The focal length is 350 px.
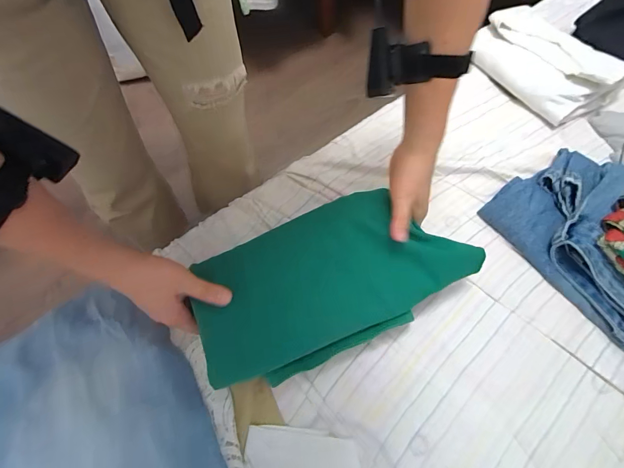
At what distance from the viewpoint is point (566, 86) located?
56.4cm

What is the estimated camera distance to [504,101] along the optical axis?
62.4 cm

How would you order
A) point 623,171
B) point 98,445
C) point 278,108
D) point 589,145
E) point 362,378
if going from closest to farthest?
point 98,445 → point 362,378 → point 623,171 → point 589,145 → point 278,108

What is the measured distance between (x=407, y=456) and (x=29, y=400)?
1.319 feet

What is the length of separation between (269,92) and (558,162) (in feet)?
3.390

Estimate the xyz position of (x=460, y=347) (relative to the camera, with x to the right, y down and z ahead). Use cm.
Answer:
(18.0, 13.8, 42.5)

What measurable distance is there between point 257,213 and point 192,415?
0.262 meters

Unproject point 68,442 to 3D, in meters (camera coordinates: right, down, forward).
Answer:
(-0.231, 0.198, 0.334)

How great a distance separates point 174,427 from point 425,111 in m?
0.406

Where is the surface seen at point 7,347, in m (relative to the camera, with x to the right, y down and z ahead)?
(-0.361, 0.135, 0.418)

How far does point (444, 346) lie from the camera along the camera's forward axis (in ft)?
1.402

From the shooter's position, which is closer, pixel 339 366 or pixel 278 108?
pixel 339 366

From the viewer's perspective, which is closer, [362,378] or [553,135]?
[362,378]

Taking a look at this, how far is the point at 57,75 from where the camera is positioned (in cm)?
43.4

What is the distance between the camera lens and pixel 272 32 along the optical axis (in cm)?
134.9

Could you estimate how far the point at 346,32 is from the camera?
1.451 m

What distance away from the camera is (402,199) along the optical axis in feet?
1.260

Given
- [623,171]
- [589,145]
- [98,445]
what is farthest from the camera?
[589,145]

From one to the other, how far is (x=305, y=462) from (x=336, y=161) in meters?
0.400

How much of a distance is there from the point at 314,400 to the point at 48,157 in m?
0.357

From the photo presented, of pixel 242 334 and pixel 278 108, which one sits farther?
pixel 278 108

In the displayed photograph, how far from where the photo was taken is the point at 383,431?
38.4 centimetres

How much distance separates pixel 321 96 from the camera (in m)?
1.362
